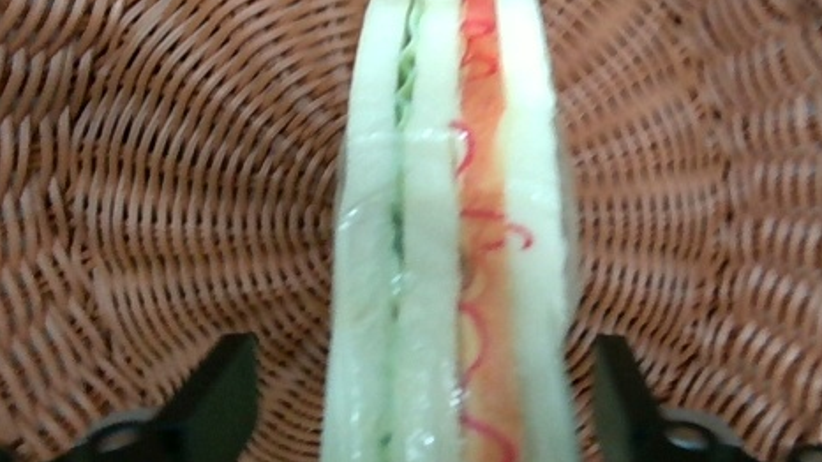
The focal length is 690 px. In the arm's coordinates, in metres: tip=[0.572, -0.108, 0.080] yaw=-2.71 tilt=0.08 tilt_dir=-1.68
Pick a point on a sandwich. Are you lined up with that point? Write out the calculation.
Sandwich: at (450, 231)
Where the gripper would land: (430, 355)
Error right in the image ≈ 0.005 m
Error up in the image ≈ 0.034 m
Image right, in the arm's axes = (cos(yaw), sin(yaw)) = (cos(-2.71), sin(-2.71)) = (-0.908, -0.418)
Image up, in the arm's axes = (-sin(yaw), cos(yaw)) = (0.418, -0.908)
Move = error right × image right + error up × image up = 0.005 × (-0.908, -0.418) + 0.034 × (0.418, -0.908) = (0.010, -0.033) m
Target = tip + move = (0.572, -0.108) + (0.010, -0.033) = (0.582, -0.141) m
Length of the move = √(0.010² + (-0.033)²) = 0.034 m
Lined up (within 0.02 m)? 0.034 ≥ 0.02, so no
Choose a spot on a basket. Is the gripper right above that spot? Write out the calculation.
Basket: at (141, 110)
Where the gripper would land: (430, 355)
Error right in the image ≈ -0.095 m
Error up in the image ≈ 0.056 m
Image right, in the arm's axes = (cos(yaw), sin(yaw)) = (cos(-2.71), sin(-2.71)) = (-0.908, -0.418)
Image up, in the arm's axes = (-sin(yaw), cos(yaw)) = (0.418, -0.908)
Move = error right × image right + error up × image up = -0.095 × (-0.908, -0.418) + 0.056 × (0.418, -0.908) = (0.110, -0.011) m
Target = tip + move = (0.572, -0.108) + (0.110, -0.011) = (0.682, -0.119) m
Length of the move = √(0.110² + (-0.011)²) = 0.111 m
Lined up (within 0.02 m)? 0.111 ≥ 0.02, so no
